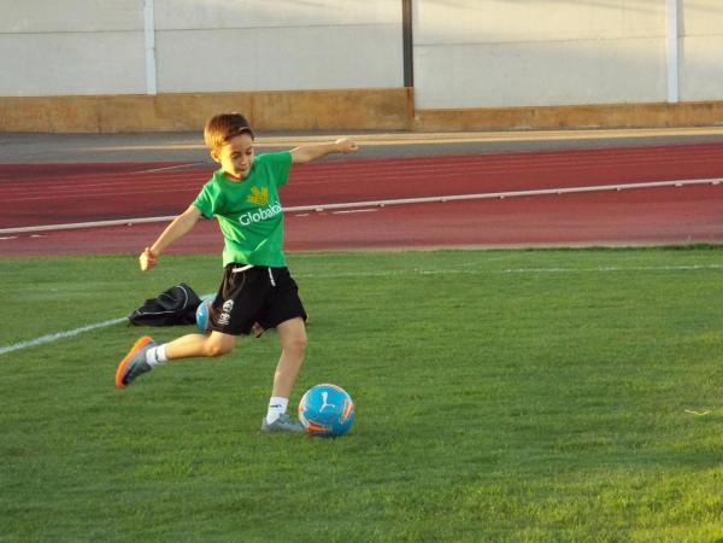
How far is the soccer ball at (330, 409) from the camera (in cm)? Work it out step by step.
Edges: (297, 409), (355, 409)
Actual size ≈ 27.8 cm
Size in pixels = 355 - 297 = 58 px
Focal length ≈ 3280 px
Distance = focal length × actual size / size in pixels = 3280 × 27.8 / 58 = 1572.1 cm
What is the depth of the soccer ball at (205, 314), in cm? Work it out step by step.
Edges: (210, 294), (202, 330)
Actual size ≈ 26.1 cm
Size in pixels = √((210 - 202)² + (330 - 294)²) = 37 px
Distance = focal length × actual size / size in pixels = 3280 × 26.1 / 37 = 2313.7 cm
